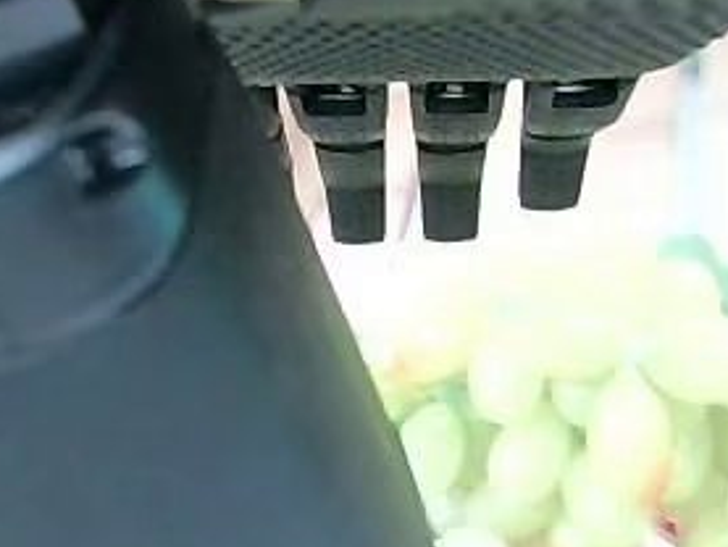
Which lies at the greater depth: point (561, 72) or point (137, 514)? Tell me briefly. Of the pair point (561, 72) and point (137, 514), the one farther out is point (561, 72).
Check whether the distance from the camera to point (274, 427) is below 1 inch. No.
How far off is point (660, 38) from whoever took this picture (inches)? Roughly is fine. Tell me briefly. The estimated depth of point (660, 38) from the camera is 3 inches.
Quick one: depth of point (153, 324) (inches)? Roughly is fine. Tell me briefly. The distance between the lens and point (153, 324) is 2 inches.
Point (216, 138): less than 3.4 inches from camera? Yes.
What is the distance between point (274, 427) and point (561, 72), measured point to point (inches)? Roughly is fine. Tell me briefly. Taking depth into account, point (274, 427) and point (561, 72) are 2 inches apart.
